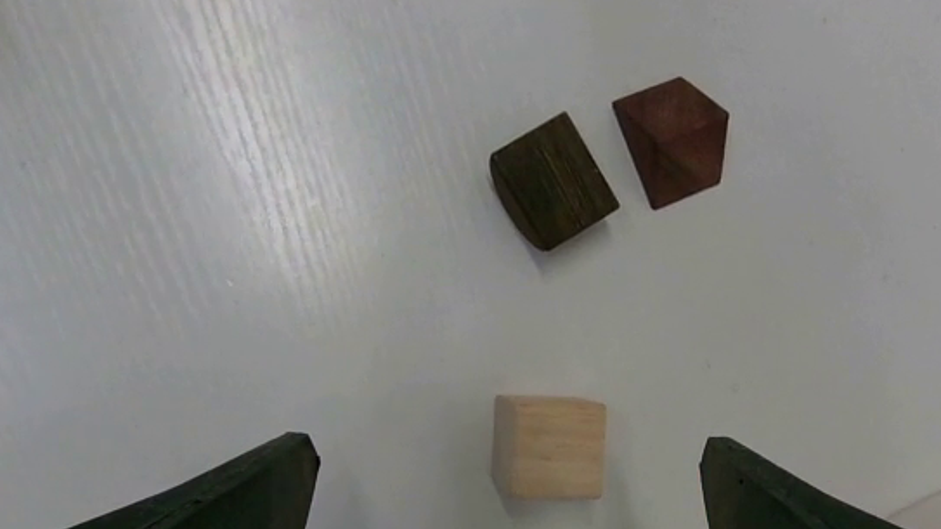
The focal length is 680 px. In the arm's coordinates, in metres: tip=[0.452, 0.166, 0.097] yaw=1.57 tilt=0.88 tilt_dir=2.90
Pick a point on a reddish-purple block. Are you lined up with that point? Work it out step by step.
Reddish-purple block: pixel (673, 125)
Where the gripper would land if it went straight down: (450, 415)
Error right in the image ~ 0.074 m
Error up in the image ~ 0.098 m
Image right, in the arm's axes = (cos(yaw), sin(yaw)) = (cos(1.57), sin(1.57)) = (0.001, 1.000)
Image up, in the arm's axes = (-sin(yaw), cos(yaw)) = (-1.000, 0.001)
Move = error right * image right + error up * image up = 0.074 * (0.001, 1.000) + 0.098 * (-1.000, 0.001) = (-0.098, 0.074) m
Target = tip + move = (0.452, 0.166) + (-0.098, 0.074) = (0.354, 0.240) m
Length of the move = sqrt((-0.098)**2 + 0.074**2) = 0.123 m
Lined up (within 0.02 m)? 0.123 >= 0.02, so no
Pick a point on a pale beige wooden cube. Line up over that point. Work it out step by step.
Pale beige wooden cube: pixel (548, 439)
Where the gripper would land if it went straight down: (450, 415)
Error right in the image ~ 0.026 m
Error up in the image ~ -0.005 m
Image right, in the arm's axes = (cos(yaw), sin(yaw)) = (cos(1.57), sin(1.57)) = (0.001, 1.000)
Image up, in the arm's axes = (-sin(yaw), cos(yaw)) = (-1.000, 0.001)
Move = error right * image right + error up * image up = 0.026 * (0.001, 1.000) + (-0.005) * (-1.000, 0.001) = (0.005, 0.026) m
Target = tip + move = (0.452, 0.166) + (0.005, 0.026) = (0.457, 0.192) m
Length of the move = sqrt(0.005**2 + 0.026**2) = 0.026 m
Lined up before moving (within 0.02 m)? 0.026 >= 0.02, so no
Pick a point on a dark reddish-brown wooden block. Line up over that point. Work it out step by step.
Dark reddish-brown wooden block: pixel (553, 188)
Where the gripper would land if it went straight down: (450, 415)
Error right in the image ~ 0.030 m
Error up in the image ~ 0.074 m
Image right, in the arm's axes = (cos(yaw), sin(yaw)) = (cos(1.57), sin(1.57)) = (0.001, 1.000)
Image up, in the arm's axes = (-sin(yaw), cos(yaw)) = (-1.000, 0.001)
Move = error right * image right + error up * image up = 0.030 * (0.001, 1.000) + 0.074 * (-1.000, 0.001) = (-0.074, 0.030) m
Target = tip + move = (0.452, 0.166) + (-0.074, 0.030) = (0.378, 0.196) m
Length of the move = sqrt((-0.074)**2 + 0.030**2) = 0.080 m
Lined up before moving (within 0.02 m)? 0.080 >= 0.02, so no
